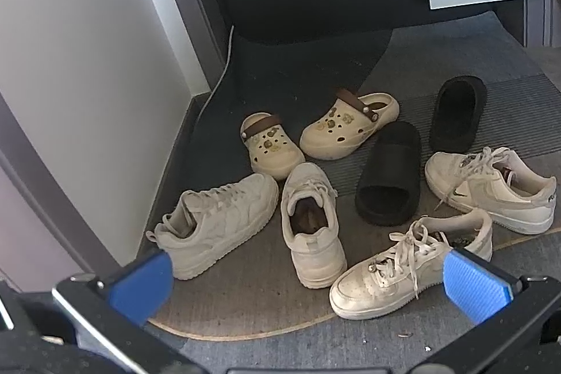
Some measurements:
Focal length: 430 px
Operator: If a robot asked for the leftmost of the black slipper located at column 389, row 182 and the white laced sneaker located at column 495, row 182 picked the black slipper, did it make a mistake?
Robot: No.
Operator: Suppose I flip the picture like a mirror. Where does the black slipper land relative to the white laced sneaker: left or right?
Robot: Right.
